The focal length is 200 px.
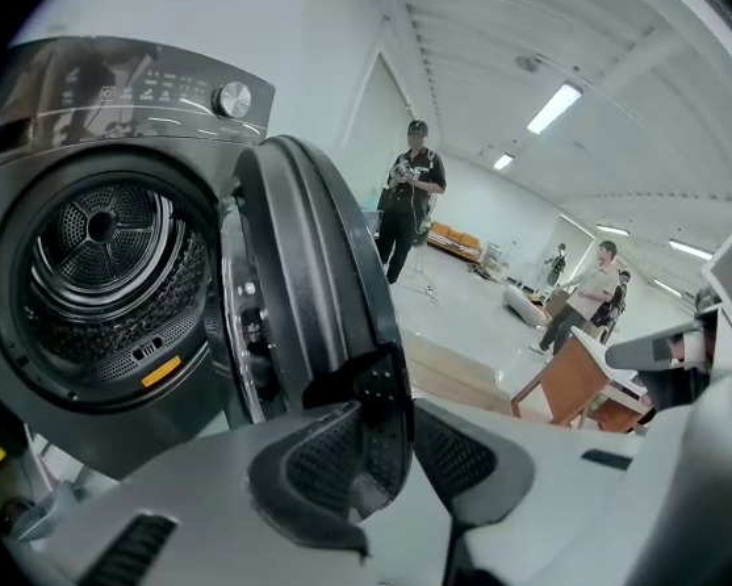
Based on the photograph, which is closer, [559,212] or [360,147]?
[360,147]

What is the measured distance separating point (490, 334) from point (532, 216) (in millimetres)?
4379

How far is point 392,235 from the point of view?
1.950 m

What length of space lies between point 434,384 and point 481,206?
5388 millimetres

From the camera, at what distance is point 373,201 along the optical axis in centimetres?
155.6

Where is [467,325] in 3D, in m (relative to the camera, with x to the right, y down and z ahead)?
(1.141, 0.358, 2.047)

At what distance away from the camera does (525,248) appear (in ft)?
14.476

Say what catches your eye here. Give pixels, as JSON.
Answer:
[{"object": "steel drum", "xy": [95, 254]}]

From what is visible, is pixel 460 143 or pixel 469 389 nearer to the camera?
pixel 469 389

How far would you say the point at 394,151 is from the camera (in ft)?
9.159

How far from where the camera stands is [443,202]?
5049 millimetres

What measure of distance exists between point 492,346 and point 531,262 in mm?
4413

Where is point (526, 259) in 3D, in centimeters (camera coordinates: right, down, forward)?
(439.5, -100.0, 447.3)

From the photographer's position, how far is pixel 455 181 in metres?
4.697

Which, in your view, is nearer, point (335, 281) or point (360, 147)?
point (335, 281)

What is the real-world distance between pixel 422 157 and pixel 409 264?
190.2 centimetres

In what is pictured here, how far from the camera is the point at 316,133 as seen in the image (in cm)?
128.6

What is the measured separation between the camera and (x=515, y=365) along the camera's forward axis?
1600 millimetres
